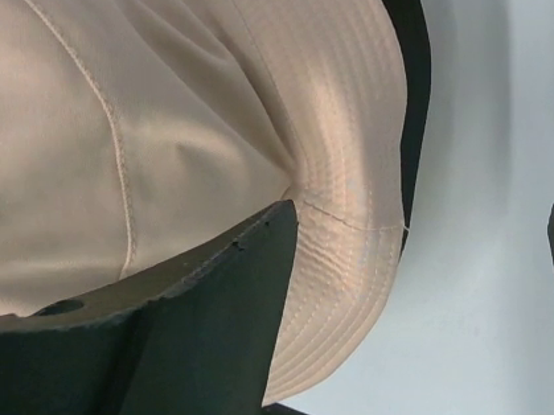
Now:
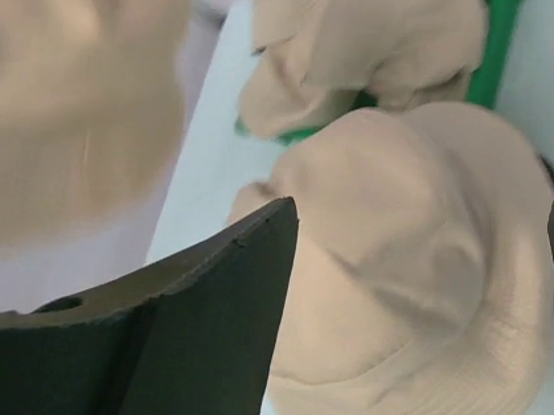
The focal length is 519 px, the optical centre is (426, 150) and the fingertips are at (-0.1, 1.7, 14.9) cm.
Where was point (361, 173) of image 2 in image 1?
out of view
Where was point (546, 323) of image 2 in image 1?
[383, 205]
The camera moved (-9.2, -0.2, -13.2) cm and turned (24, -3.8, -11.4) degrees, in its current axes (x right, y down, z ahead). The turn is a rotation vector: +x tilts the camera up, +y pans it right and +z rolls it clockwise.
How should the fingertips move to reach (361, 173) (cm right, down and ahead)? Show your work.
Match in image 1: out of view, so can't triangulate
Depth ≈ 27.8 cm
Right of the camera = (x - centre x) · depth / focal length = (361 - 426) · 27.8 / 519 = -3.5 cm
Down from the camera = (y - centre y) · depth / focal length = (173 - 150) · 27.8 / 519 = 1.2 cm
Offset = (right, down, depth) - fingertips = (-3.5, 1.2, 27.8) - (-0.1, 1.7, 14.9) = (-3.4, -0.5, 12.9) cm
If I closed now, would that point be between the fingertips? no
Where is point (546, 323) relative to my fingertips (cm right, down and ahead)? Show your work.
Match in image 1: (383, 205)
Lens distortion: small
Without the rotation = (383, 205) rotated by (-24, 3.8, 11.4) degrees = (379, 440)
Parallax in x = 379 - 546 = -167 px
Pixels from centre = 379 - 426 = -47 px
Depth = (focal length · move right - pixels from centre · move ahead) / parallax = (519 · (-9.2) - (-47) · (-13.2)) / (-167) = (-4774.8 - 620.4) / (-167) = -5395.2 / (-167) = 32.3 cm
Right of the camera = (x - centre x) · depth / focal length = (546 - 426) · 32.3 / 519 = 7.5 cm
Down from the camera = (y - centre y) · depth / focal length = (323 - 150) · 32.3 / 519 = 10.8 cm
Offset = (right, down, depth) - fingertips = (7.5, 10.8, 32.3) - (-0.1, 1.7, 14.9) = (7.6, 9.1, 17.4) cm
If I closed now, would that point be between the fingertips? no
